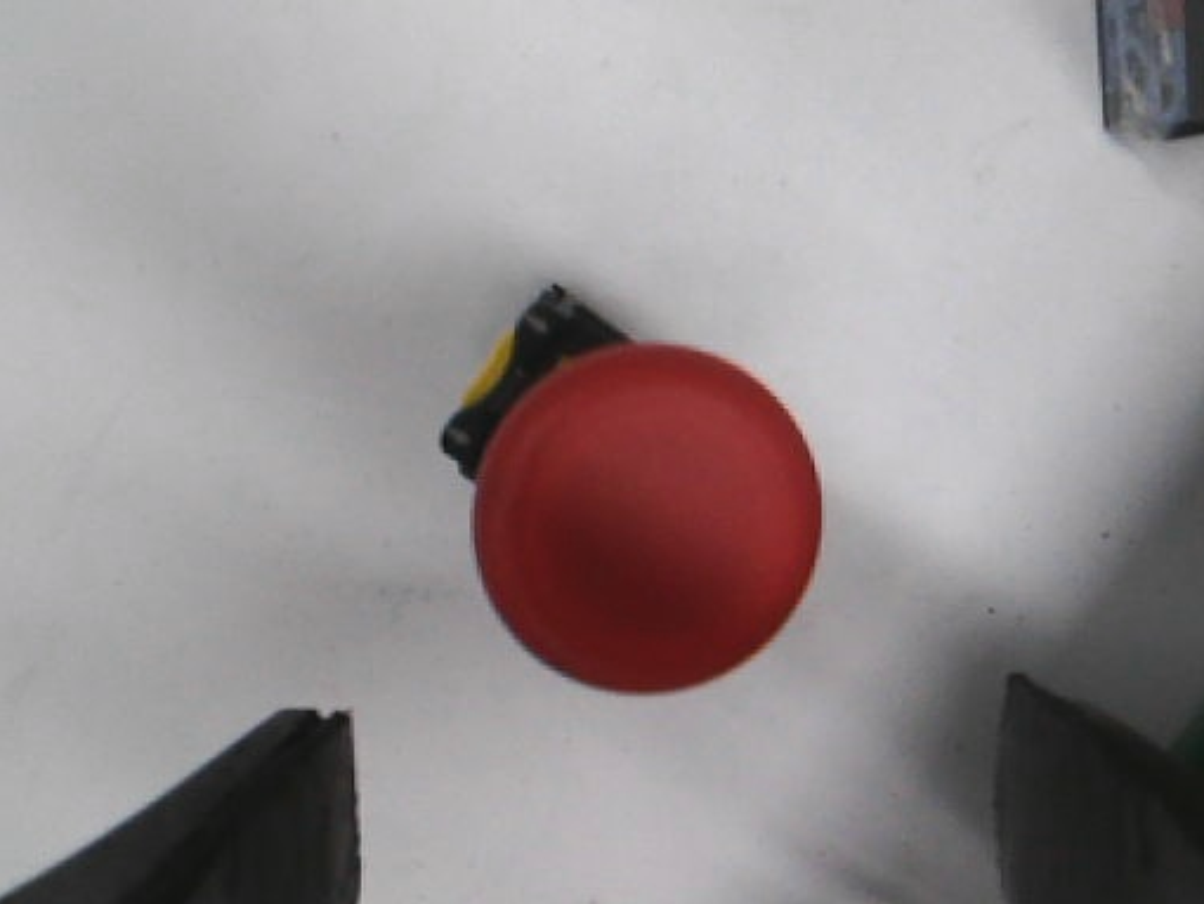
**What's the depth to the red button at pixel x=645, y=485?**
4.8 inches

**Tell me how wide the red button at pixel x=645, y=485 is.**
1.5 inches

